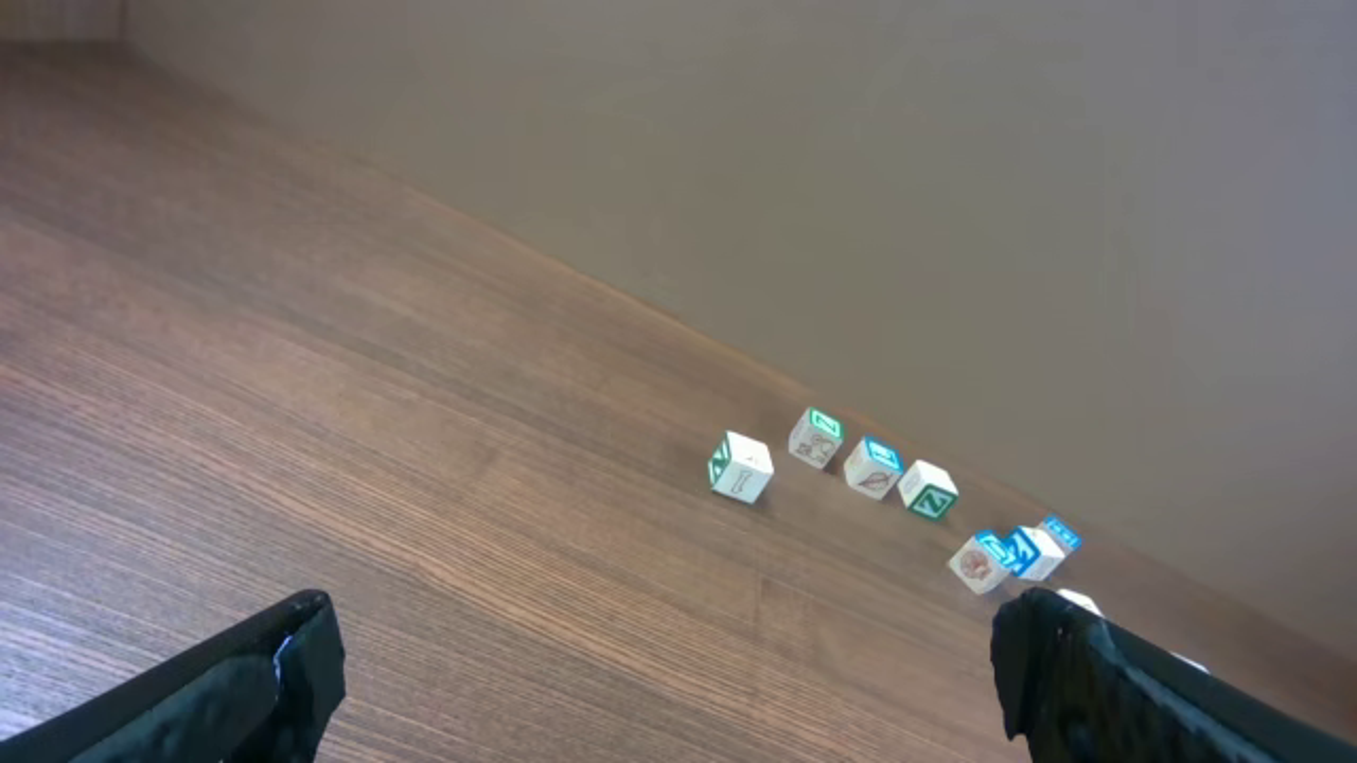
To put the whitish double block at [743, 458] where the pale cube at [982, 560] is, should it go right or left in the photo? Return JSON.
Answer: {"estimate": "right"}
Is the whitish double block at [743, 458] over 0.02 meters across? Return JSON.
Answer: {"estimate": true}
is a 0.02 meters opening between the fingers wide enough for the pale cube at [982, 560]? Return JSON.
Answer: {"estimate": false}
